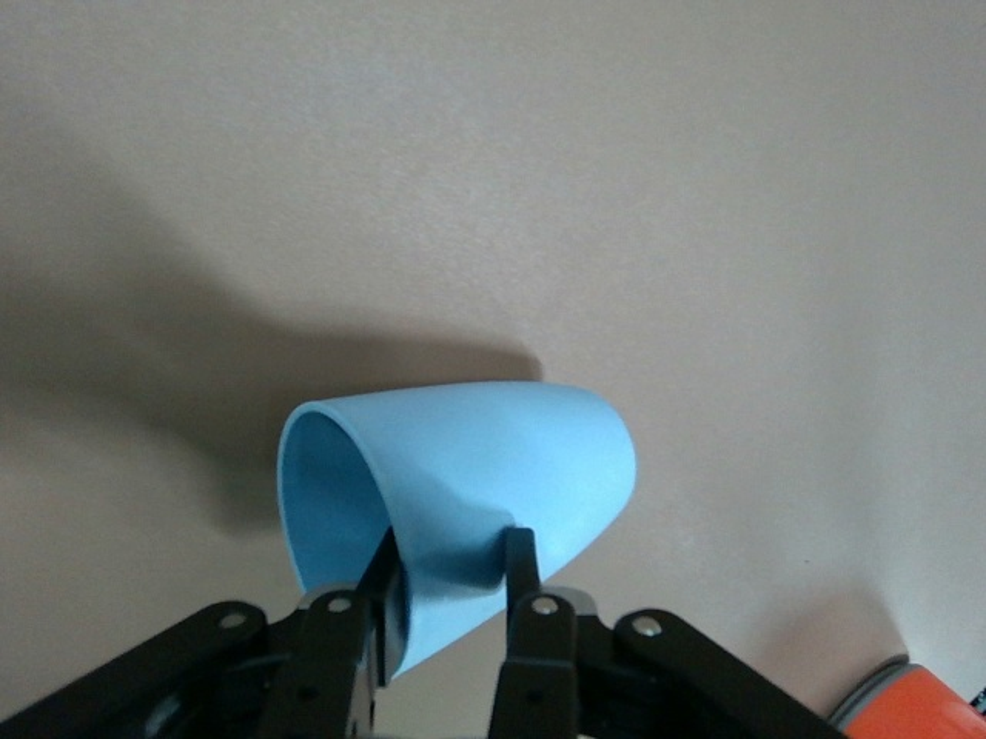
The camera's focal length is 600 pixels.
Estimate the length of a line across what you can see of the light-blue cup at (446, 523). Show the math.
Actual size ≈ 11.0 cm
Edge pixels: (288, 545), (627, 499)
Size in pixels = sqrt((627 - 288)^2 + (545 - 499)^2) = 342 px
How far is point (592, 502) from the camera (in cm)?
18.4
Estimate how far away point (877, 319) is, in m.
0.32
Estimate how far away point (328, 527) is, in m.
0.19
